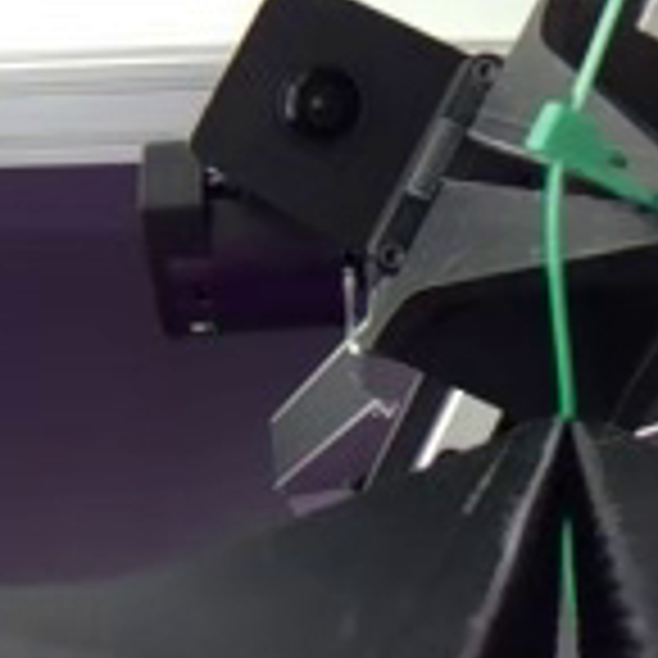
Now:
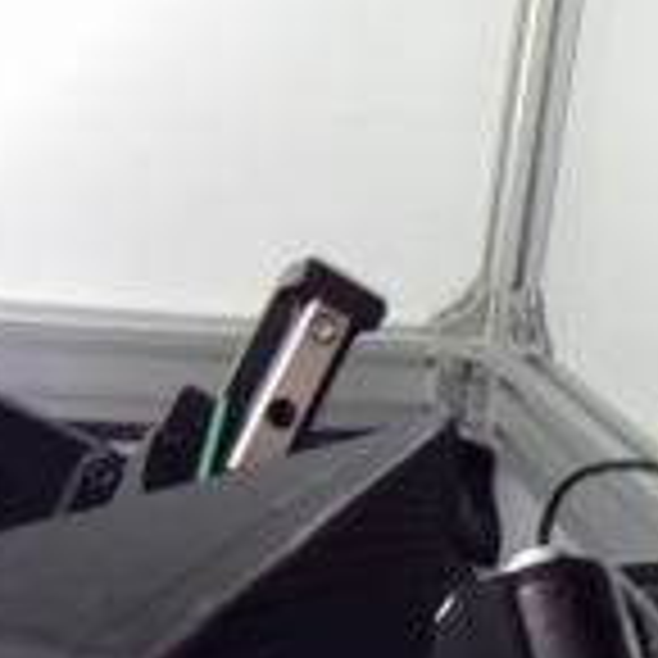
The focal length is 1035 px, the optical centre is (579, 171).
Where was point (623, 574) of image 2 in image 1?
out of view
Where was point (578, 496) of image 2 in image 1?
out of view
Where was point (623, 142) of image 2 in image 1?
out of view
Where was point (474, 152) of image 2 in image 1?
out of view
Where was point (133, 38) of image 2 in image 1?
out of view
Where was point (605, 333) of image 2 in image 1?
out of view
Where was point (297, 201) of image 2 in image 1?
out of view
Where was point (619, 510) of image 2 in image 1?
out of view
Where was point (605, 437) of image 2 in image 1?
out of view
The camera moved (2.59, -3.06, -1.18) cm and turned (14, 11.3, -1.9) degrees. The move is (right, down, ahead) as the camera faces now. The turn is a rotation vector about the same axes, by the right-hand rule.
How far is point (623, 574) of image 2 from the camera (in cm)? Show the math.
In image 1: out of view, so can't triangulate
Depth ≈ 47.3 cm
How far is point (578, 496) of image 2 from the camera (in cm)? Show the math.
In image 1: out of view, so can't triangulate
Depth ≈ 64.2 cm
